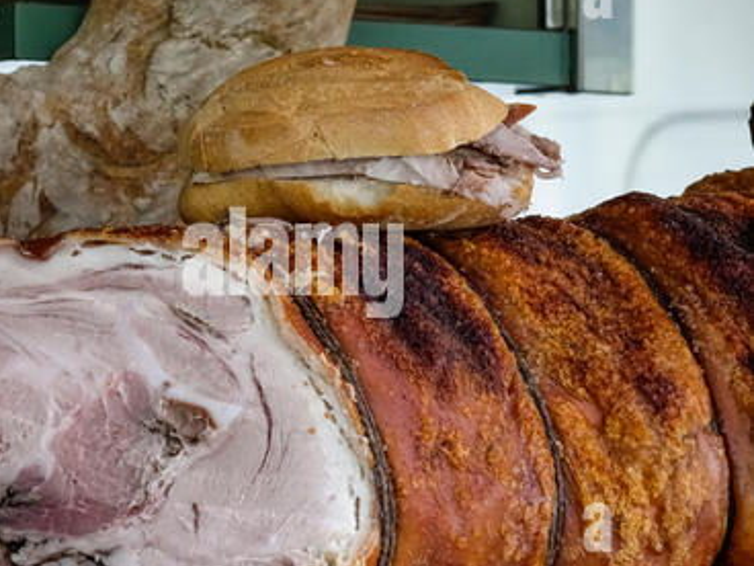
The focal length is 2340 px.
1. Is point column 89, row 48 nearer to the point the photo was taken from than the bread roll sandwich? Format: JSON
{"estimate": false}
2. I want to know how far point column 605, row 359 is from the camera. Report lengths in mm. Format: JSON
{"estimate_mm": 971}
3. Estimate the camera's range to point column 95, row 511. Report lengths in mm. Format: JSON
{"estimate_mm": 876}
